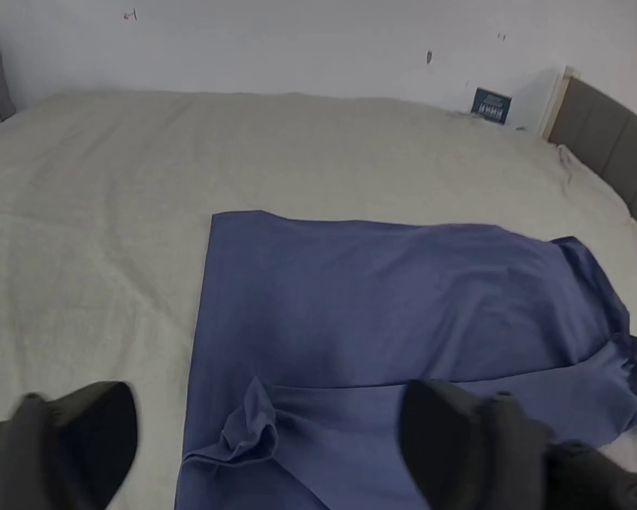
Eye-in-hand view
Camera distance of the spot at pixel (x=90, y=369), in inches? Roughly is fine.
9 in
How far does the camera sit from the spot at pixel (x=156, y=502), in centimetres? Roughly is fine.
16 cm
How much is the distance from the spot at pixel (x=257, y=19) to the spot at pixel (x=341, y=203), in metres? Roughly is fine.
0.72 m
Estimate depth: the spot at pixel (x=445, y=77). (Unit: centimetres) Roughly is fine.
92 cm
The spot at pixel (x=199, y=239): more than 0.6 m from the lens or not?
Nope
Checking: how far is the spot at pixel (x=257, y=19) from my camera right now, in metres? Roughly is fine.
0.74 m
